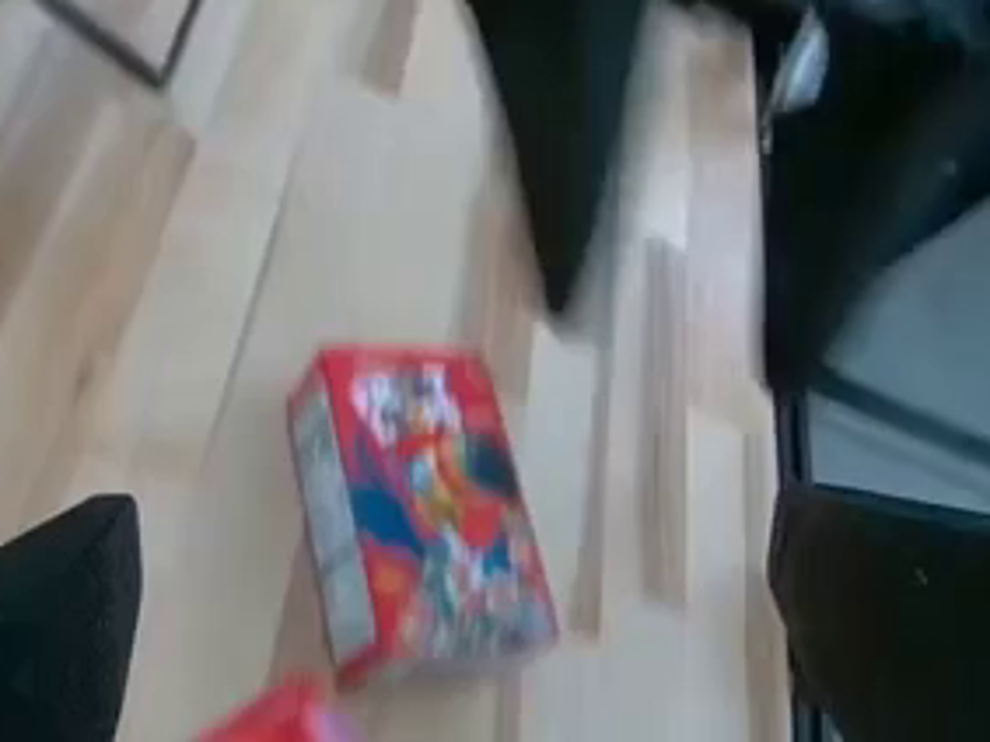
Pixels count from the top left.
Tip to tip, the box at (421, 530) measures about 12 cm.
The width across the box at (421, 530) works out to 8 cm.
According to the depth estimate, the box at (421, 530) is 41 cm from the camera.
